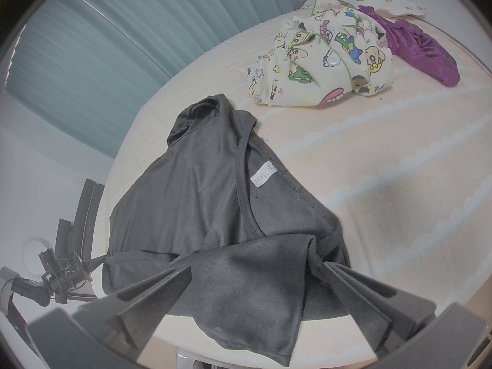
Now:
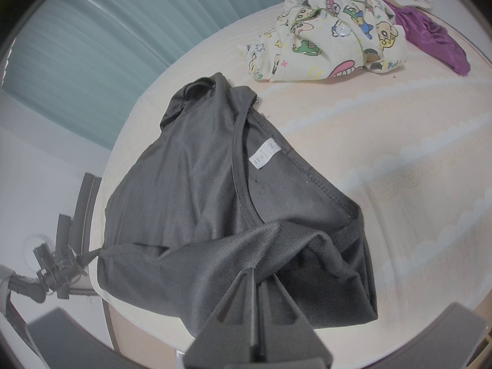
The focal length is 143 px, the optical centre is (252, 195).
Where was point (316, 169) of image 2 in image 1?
[306, 188]
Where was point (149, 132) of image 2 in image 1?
[154, 145]
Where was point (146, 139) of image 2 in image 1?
[152, 152]
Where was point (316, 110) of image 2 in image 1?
[308, 135]
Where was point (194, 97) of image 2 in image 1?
[199, 116]
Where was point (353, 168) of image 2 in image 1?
[337, 187]
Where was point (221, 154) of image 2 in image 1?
[226, 174]
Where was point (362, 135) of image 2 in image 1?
[346, 158]
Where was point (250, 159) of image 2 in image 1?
[251, 178]
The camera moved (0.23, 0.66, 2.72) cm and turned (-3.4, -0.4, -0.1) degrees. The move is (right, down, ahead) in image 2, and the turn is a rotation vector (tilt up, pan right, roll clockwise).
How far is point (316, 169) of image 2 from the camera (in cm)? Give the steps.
Match in image 1: (306, 188)
Lens distortion: small
With the camera's turn undone = (306, 188) rotated by (3.4, 0.4, 0.1) degrees = (307, 180)
Parallax in y = 180 − 169 = 11 px
Pixels from centre = 180 − 195 = -15 px
Depth = (focal length × move down − pixels from centre × move ahead) / parallax = (143 × 0.66 − (-15) × 2.72) / 11 = (94.38 − (-40.8)) / 11 = 135.18 / 11 = 12.3 cm
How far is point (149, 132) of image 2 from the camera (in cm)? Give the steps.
Match in image 1: (154, 145)
Lens distortion: too large to triangulate
Depth ≈ 33.9 cm
